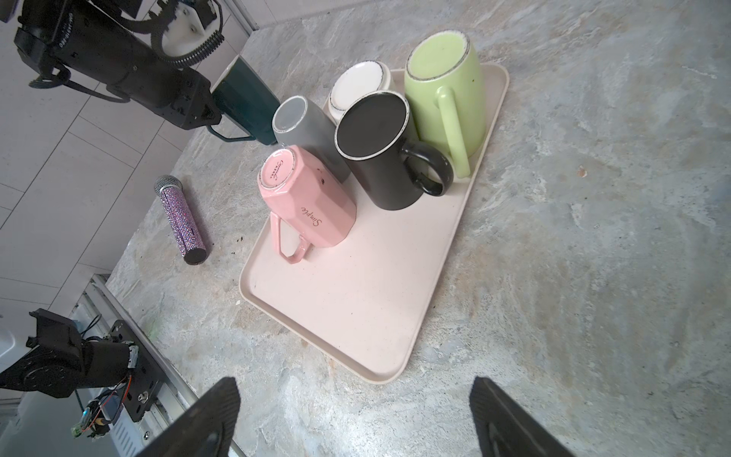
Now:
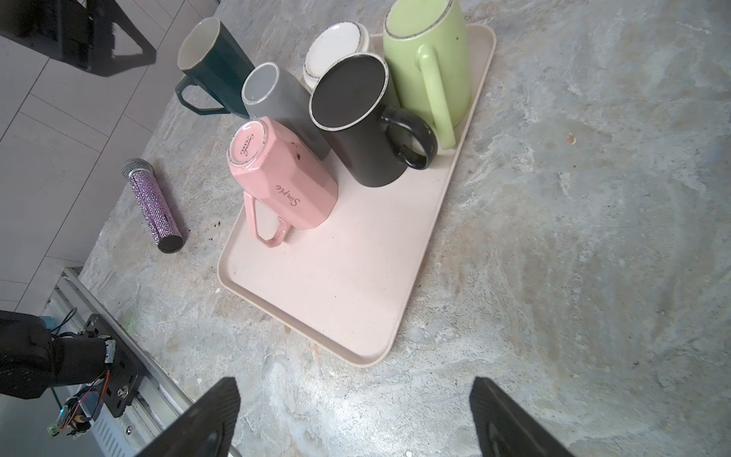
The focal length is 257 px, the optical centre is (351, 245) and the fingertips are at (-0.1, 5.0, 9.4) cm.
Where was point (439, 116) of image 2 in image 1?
[455, 148]
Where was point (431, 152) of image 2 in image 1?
[447, 181]
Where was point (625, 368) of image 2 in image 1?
[639, 398]
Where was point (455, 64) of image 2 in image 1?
[470, 102]
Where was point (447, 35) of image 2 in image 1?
[463, 78]
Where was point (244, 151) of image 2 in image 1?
[274, 175]
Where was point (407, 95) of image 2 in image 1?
[426, 128]
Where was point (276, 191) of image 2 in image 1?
[301, 212]
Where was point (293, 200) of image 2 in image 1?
[315, 220]
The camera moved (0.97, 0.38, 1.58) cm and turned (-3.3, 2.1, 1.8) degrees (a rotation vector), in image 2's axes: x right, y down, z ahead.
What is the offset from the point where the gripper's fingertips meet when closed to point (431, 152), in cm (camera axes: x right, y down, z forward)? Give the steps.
Match in image 1: (447, 181)
Lens distortion: small, but non-square pixels can throw off triangulation
Estimated depth ≈ 22.9 cm
Right of the camera ≈ 7.2 cm
Down from the camera ≈ -7.8 cm
From the fingertips = (right, down, depth) - fingertips = (7.2, -7.8, 22.9) - (-0.1, 5.0, 9.4) = (7.3, -12.8, 13.5) cm
Would the fingertips close on that exact spot? no
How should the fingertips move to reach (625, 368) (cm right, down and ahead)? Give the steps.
Match in image 1: (639, 398)
Lens distortion: small, but non-square pixels can throw off triangulation
Estimated depth ≈ 18.3 cm
Right of the camera ≈ 19.7 cm
Down from the camera ≈ 8.1 cm
From the fingertips = (right, down, depth) - fingertips = (19.7, 8.1, 18.3) - (-0.1, 5.0, 9.4) = (19.8, 3.1, 8.9) cm
Would the fingertips close on that exact spot? no
